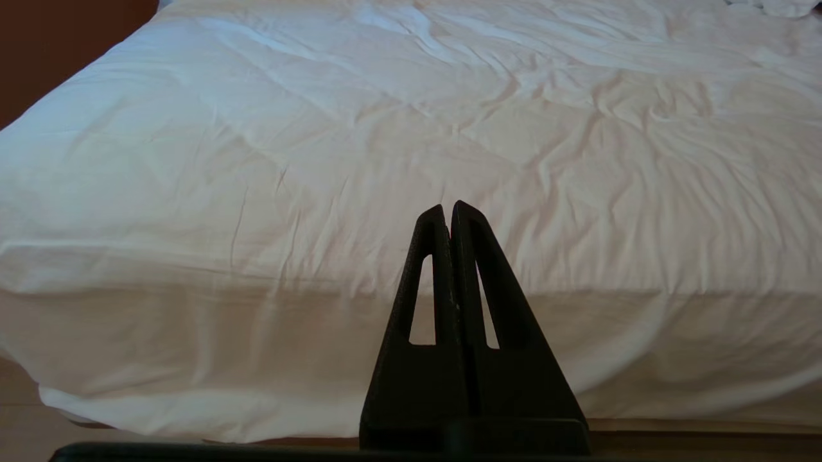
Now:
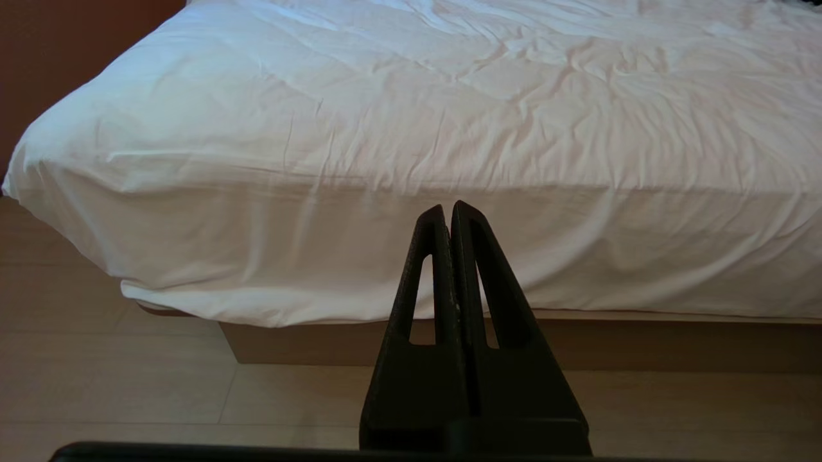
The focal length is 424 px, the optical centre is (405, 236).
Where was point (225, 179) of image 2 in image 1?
[153, 280]
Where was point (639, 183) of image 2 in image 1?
[701, 287]
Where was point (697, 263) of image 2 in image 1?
[768, 376]
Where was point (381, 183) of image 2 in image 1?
[360, 289]
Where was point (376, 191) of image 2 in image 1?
[354, 298]
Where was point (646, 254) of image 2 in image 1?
[702, 366]
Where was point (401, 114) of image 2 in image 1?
[389, 187]
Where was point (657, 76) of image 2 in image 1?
[704, 123]
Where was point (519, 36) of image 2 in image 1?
[533, 67]
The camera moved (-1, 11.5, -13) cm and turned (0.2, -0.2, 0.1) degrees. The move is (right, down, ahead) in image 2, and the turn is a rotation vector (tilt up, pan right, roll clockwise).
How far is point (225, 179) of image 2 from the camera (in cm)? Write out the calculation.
Same point in image 1: (153, 280)
Lens distortion: small
With the camera's turn undone = (153, 280) rotated by (-0.2, 0.2, -0.1) degrees = (155, 282)
Disparity in y = 282 - 179 = 103 px
Pixels from centre = 282 - 236 = 46 px
Depth = (focal length * move down - pixels from centre * move ahead) / disparity = (424 * 11.5 - 46 * (-13)) / 103 = (4876 - (-598)) / 103 = 5474 / 103 = 53.1 cm
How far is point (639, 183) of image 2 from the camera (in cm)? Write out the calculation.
Same point in image 1: (701, 287)
Lens distortion: small
With the camera's turn undone = (701, 287) rotated by (-0.2, 0.2, -0.1) degrees = (703, 288)
Disparity in y = 288 - 183 = 105 px
Pixels from centre = 288 - 236 = 52 px
Depth = (focal length * move down - pixels from centre * move ahead) / disparity = (424 * 11.5 - 52 * (-13)) / 105 = (4876 - (-676)) / 105 = 5552 / 105 = 52.9 cm
